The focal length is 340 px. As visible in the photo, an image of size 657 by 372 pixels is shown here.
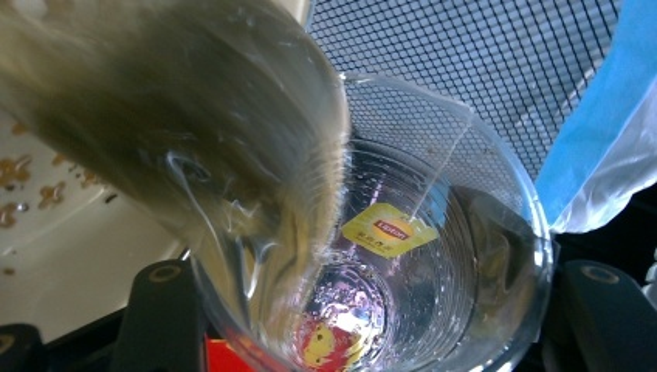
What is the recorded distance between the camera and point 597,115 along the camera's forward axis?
4.48 inches

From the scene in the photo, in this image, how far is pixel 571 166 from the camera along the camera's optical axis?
0.124 meters

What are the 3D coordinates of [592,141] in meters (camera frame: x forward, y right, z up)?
(0.118, 0.093, 0.015)

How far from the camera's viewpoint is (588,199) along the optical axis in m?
0.130

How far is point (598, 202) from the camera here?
0.431 feet

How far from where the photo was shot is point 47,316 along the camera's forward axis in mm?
245

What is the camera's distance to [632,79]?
0.106 m

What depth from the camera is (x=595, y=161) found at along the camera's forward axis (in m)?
0.120

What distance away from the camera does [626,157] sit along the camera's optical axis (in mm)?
119

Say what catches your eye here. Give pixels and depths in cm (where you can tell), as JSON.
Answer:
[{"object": "strainer bowl", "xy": [68, 233]}, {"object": "bin mesh", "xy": [482, 64]}, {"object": "liner", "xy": [597, 148], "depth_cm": 11.8}, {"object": "cup", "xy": [434, 256]}, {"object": "yellow tea bag tag", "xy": [388, 231]}]

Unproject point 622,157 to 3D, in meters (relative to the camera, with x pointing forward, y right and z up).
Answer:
(0.119, 0.104, 0.010)
